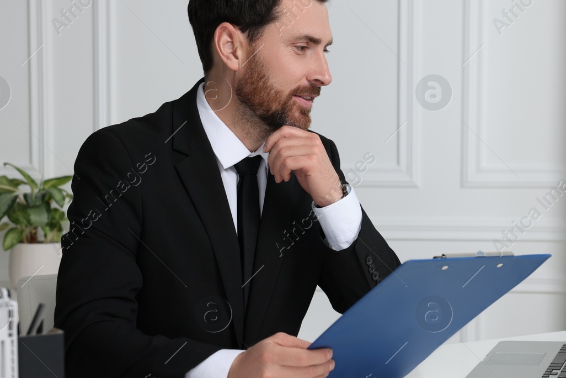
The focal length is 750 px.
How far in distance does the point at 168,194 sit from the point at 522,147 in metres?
1.79

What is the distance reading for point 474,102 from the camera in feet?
9.42

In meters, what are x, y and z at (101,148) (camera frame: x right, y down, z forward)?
(-0.36, -0.08, 1.53)

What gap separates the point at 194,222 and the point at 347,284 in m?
0.34

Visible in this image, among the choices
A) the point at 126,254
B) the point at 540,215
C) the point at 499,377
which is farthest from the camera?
the point at 540,215

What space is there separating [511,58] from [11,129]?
77.9 inches

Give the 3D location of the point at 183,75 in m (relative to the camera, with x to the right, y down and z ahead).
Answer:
(-0.39, -0.45, 3.00)

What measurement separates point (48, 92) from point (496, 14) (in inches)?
69.8

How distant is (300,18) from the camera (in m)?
1.66

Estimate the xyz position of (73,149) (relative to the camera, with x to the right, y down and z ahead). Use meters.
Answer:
(-0.83, -0.16, 3.05)

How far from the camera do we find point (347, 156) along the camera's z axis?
2939mm

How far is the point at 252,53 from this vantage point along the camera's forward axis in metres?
1.69

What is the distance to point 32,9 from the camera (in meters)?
3.04

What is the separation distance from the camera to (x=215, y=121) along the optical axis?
161 cm

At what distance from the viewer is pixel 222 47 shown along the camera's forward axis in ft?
5.66

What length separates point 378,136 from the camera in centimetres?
292

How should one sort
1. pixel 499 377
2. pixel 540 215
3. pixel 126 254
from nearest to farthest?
pixel 499 377, pixel 126 254, pixel 540 215

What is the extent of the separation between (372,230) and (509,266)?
0.52 metres

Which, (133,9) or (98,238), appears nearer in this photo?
(98,238)

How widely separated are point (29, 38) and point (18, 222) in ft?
2.63

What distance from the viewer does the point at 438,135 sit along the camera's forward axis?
2896 mm

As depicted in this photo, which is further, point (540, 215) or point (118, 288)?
point (540, 215)

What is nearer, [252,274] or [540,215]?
[252,274]
